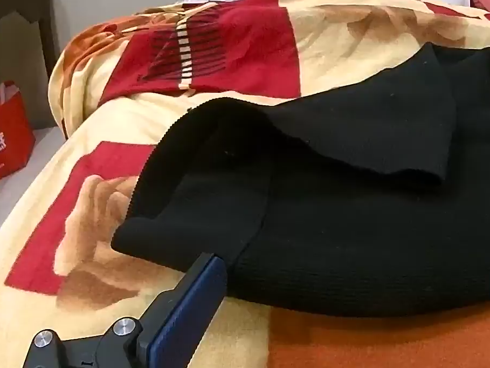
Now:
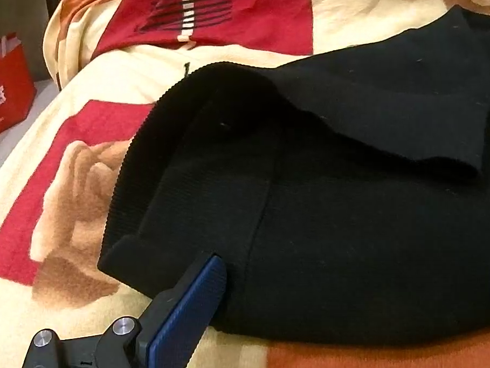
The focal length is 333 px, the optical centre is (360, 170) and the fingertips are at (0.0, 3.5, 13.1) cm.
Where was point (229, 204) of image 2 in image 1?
[230, 219]
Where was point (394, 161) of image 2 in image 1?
[369, 175]
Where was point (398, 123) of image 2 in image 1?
[371, 146]
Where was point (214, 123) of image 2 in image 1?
[216, 155]
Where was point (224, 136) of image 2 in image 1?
[226, 165]
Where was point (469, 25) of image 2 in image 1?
[438, 59]
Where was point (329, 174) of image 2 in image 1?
[315, 191]
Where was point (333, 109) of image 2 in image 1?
[317, 136]
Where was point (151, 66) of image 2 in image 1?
[155, 111]
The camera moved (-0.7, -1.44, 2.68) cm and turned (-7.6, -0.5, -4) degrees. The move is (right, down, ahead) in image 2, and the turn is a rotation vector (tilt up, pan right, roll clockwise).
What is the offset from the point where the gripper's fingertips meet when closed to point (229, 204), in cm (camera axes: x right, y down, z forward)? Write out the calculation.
Match in image 1: (230, 219)
Lens distortion: small
With the camera's turn undone = (230, 219) rotated by (7.6, 0.5, 4) degrees = (233, 165)
Disparity in y = 165 - 204 = -39 px
Pixels from centre = 165 - 170 = -5 px
Depth = (focal length * move down - pixels from centre * move ahead) / disparity = (333 * (-1.44) - (-5) * 2.68) / (-39) = (-479.52 - (-13.4)) / (-39) = -466.12 / (-39) = 12.0 cm
Right of the camera ≈ -5.0 cm
Down from the camera ≈ 1.3 cm
From the fingertips = (right, down, depth) - fingertips = (-5.0, 1.3, 12.0) - (0.0, 3.5, 13.1) = (-5.0, -2.2, -1.1) cm
Would the fingertips close on that exact spot? no
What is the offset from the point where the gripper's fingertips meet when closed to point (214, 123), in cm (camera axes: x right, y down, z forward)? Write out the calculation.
Match in image 1: (216, 155)
Lens distortion: too large to triangulate
Depth ≈ 13.8 cm
Right of the camera ≈ -6.5 cm
Down from the camera ≈ -2.1 cm
From the fingertips = (right, down, depth) - fingertips = (-6.5, -2.1, 13.8) - (0.0, 3.5, 13.1) = (-6.5, -5.6, 0.7) cm
Would the fingertips close on that exact spot? no
